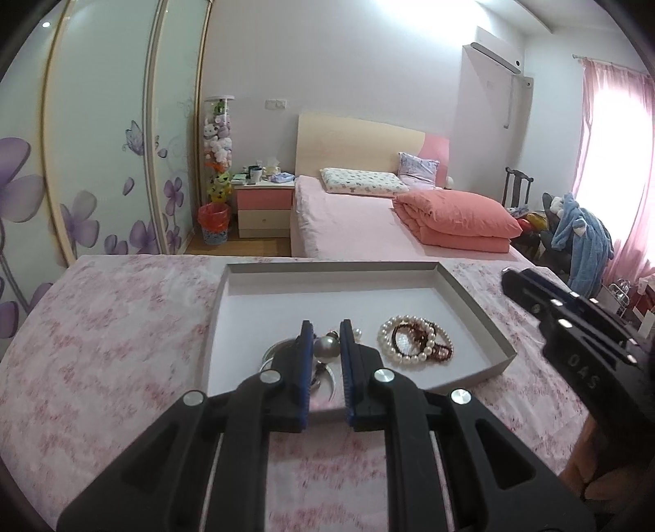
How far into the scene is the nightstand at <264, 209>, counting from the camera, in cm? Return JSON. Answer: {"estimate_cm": 189.7}
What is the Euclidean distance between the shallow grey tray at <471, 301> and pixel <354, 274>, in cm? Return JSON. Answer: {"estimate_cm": 17.3}
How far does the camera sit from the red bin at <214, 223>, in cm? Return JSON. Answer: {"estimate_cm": 176.5}
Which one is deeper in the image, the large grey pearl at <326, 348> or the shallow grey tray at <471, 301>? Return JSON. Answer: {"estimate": "shallow grey tray"}
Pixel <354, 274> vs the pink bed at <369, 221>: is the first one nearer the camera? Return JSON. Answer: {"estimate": true}
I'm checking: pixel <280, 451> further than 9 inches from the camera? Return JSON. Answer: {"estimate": false}
